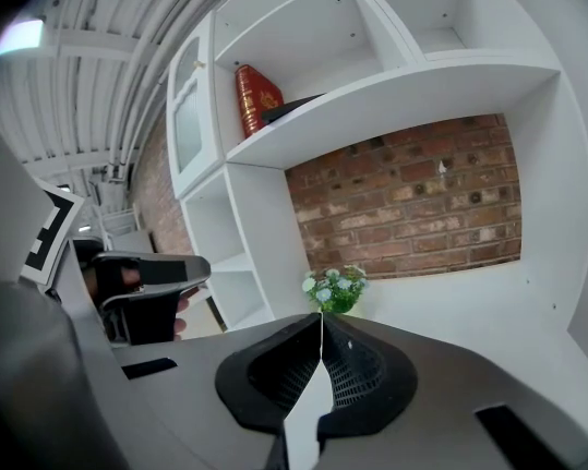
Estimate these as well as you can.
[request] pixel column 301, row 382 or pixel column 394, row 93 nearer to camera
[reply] Pixel column 301, row 382.
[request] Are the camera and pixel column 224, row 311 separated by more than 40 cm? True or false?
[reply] True.
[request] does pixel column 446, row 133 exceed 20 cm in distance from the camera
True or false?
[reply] True.
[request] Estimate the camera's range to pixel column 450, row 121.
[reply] About 28.2 cm.
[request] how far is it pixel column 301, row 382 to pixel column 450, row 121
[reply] About 63.3 cm.
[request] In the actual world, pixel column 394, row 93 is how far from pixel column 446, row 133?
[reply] About 30.2 cm.
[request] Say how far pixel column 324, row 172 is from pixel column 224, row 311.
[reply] About 60.5 cm.
